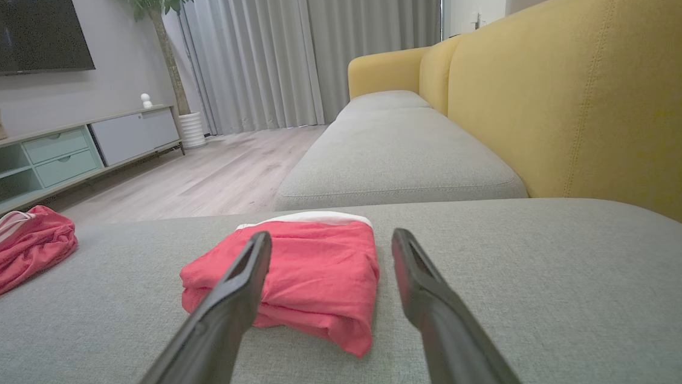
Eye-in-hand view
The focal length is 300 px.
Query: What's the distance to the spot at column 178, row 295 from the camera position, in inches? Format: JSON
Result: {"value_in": 11.5}
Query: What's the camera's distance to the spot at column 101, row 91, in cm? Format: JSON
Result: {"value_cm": 249.6}
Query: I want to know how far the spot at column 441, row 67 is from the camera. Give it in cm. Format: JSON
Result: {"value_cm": 161.2}
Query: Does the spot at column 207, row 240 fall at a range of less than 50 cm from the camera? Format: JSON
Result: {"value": true}
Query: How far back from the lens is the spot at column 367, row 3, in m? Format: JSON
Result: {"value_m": 3.300}
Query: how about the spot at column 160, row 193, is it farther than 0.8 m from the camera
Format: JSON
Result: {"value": true}
